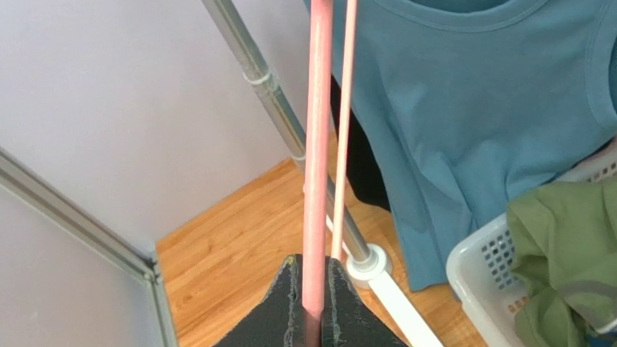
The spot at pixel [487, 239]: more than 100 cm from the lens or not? no
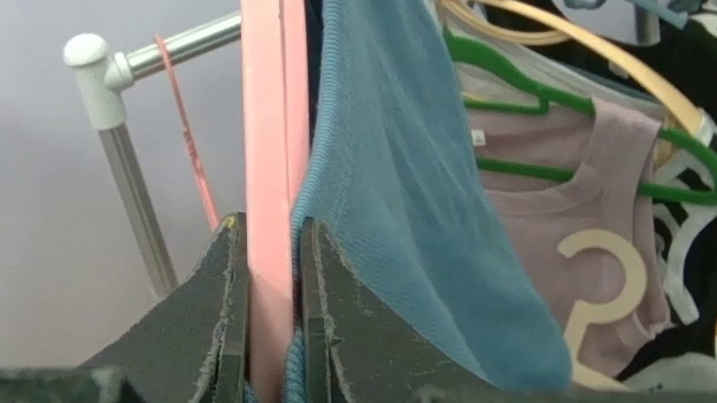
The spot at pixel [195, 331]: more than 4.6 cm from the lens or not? yes
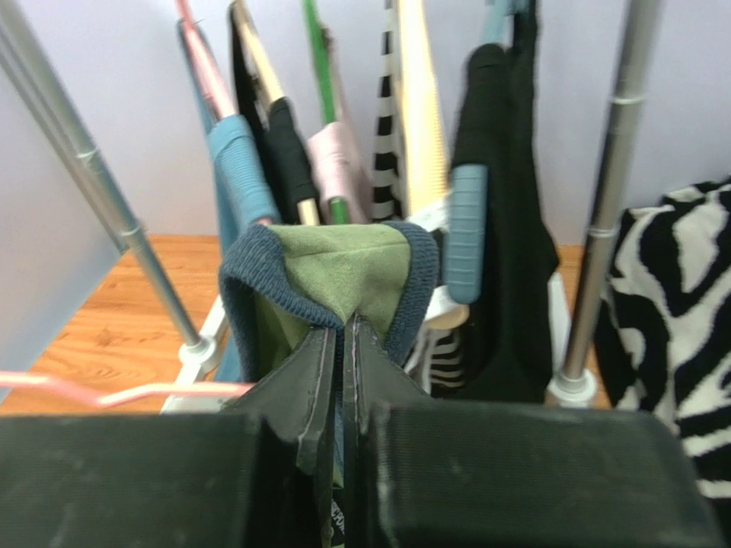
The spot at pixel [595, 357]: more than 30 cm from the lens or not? yes
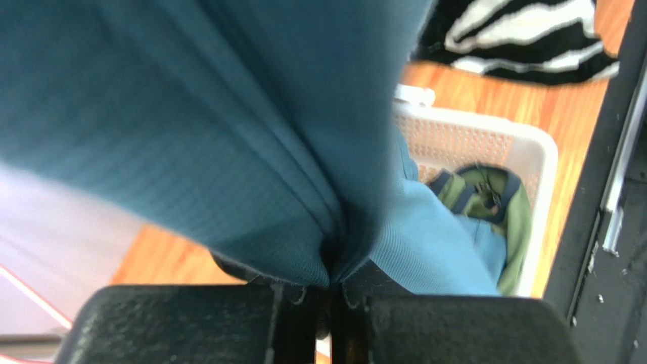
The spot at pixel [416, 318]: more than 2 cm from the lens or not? yes
